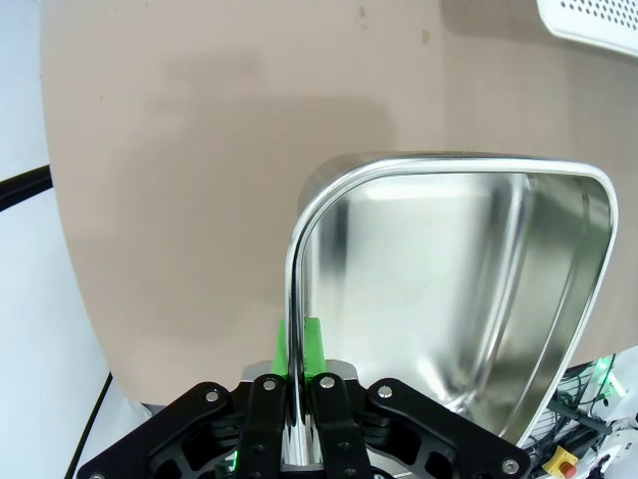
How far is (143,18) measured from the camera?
0.864ft

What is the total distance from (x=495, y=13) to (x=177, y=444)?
1.242 feet

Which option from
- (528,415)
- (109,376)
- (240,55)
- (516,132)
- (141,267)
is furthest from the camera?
(109,376)

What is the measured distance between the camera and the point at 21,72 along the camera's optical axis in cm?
68.9

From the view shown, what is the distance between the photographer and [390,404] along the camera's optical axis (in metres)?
0.098

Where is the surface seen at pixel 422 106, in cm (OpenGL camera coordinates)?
(9.0, 11.6, -30.2)

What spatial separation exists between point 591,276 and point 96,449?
5.176 ft

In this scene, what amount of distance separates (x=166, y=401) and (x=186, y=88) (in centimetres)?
37.6

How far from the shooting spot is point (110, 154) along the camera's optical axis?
0.307m

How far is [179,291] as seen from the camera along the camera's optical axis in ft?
1.187

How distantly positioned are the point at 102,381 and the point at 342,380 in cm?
142.1

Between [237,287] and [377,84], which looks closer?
[377,84]

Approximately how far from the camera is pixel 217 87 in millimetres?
291

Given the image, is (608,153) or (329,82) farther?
(608,153)

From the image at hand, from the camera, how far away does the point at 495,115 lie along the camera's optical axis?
0.998 ft

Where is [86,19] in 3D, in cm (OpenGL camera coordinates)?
(-21.9, 21.0, -25.7)

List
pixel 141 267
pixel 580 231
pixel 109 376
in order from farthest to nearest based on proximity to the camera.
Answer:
pixel 109 376 > pixel 141 267 > pixel 580 231

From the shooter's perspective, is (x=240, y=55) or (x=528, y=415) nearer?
(x=528, y=415)

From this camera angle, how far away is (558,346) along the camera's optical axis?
161 mm

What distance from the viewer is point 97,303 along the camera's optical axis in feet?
1.201

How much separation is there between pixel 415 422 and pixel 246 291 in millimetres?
290

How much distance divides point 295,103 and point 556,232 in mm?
225

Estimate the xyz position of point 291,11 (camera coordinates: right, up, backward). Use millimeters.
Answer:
(-22, 191, -270)
